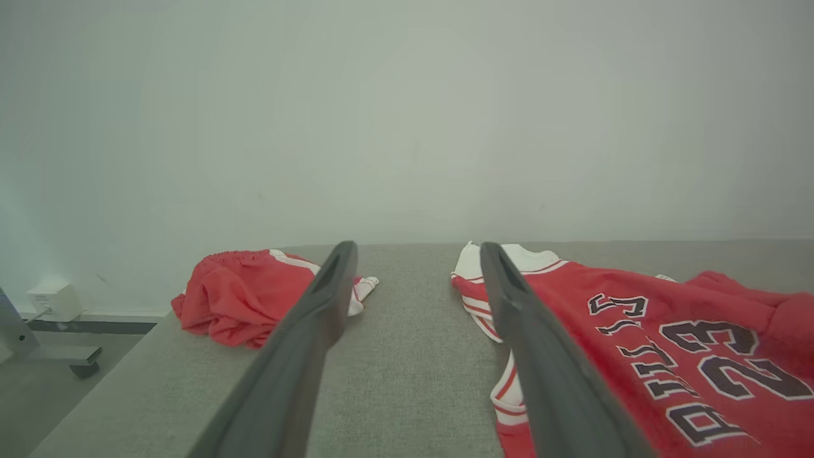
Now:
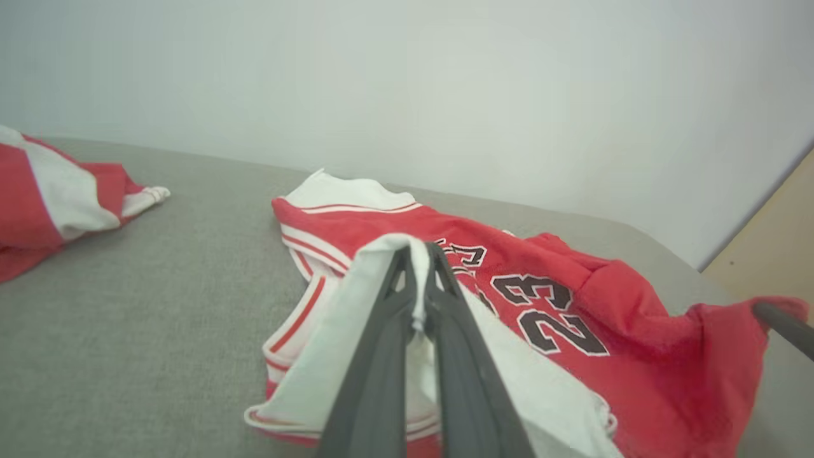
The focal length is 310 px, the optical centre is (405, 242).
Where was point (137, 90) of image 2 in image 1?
[322, 201]
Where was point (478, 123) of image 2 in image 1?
[602, 165]
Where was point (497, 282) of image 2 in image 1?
[666, 331]
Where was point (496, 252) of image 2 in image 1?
[660, 300]
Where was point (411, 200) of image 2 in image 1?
[555, 257]
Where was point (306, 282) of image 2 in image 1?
[495, 343]
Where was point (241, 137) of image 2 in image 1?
[394, 220]
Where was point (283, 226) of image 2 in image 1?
[464, 298]
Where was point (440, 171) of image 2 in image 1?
[569, 216]
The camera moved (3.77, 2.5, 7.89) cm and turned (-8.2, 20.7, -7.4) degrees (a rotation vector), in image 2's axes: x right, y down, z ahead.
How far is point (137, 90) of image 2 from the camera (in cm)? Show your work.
In image 1: (322, 201)
Lens distortion: too large to triangulate
Estimated depth ≈ 45.7 cm
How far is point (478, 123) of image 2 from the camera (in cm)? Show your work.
In image 1: (602, 165)
Lens distortion: small
Without the rotation = (602, 165) rotated by (8.2, -20.7, 7.4) degrees = (483, 148)
Disparity in y = 148 − 123 = 25 px
Pixels from centre = 148 − 242 = -94 px
Depth = (focal length × move down − pixels from centre × move ahead) / disparity = (310 × 2.5 − (-94) × 7.89) / 25 = (775 − (-741.66)) / 25 = 1516.66 / 25 = 60.7 cm
